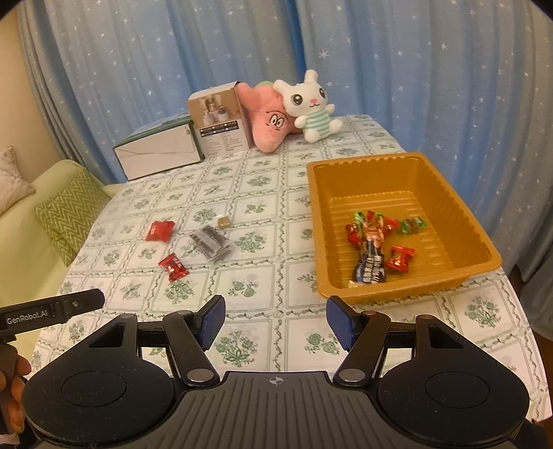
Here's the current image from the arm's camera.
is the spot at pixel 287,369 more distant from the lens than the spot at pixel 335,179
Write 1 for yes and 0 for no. 0
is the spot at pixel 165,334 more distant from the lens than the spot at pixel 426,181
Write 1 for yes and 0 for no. 0
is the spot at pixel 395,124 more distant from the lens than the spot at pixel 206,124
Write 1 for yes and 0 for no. 1
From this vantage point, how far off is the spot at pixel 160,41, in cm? Estimated at 71 centimeters.
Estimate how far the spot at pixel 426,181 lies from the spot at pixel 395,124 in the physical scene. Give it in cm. The distance is about 55 centimeters.
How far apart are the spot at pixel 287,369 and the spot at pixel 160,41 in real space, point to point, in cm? About 111 centimeters, straight-line.
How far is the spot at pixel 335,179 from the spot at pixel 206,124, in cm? About 41 centimeters.
